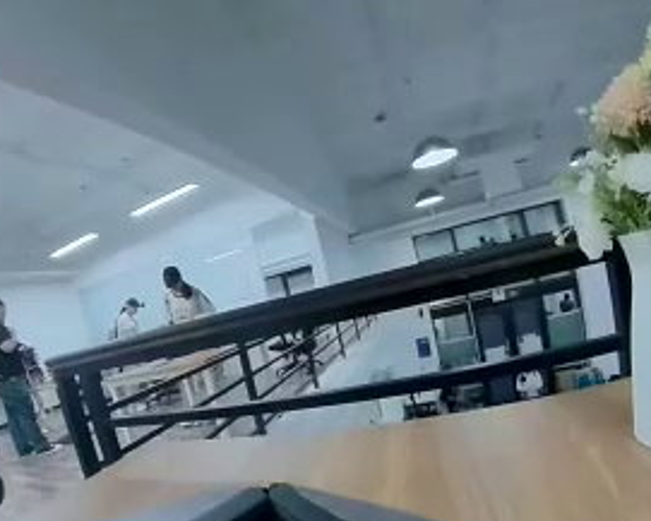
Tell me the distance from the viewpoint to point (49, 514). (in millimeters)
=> Looks like 397 millimeters.
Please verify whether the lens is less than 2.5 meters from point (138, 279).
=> no
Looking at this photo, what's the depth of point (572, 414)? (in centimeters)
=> Approximately 45.4 centimeters.
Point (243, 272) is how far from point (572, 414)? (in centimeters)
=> 498.0 centimeters
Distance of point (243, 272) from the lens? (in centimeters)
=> The depth is 518.6 centimeters.
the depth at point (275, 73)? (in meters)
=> The camera is 3.423 meters from point (275, 73).
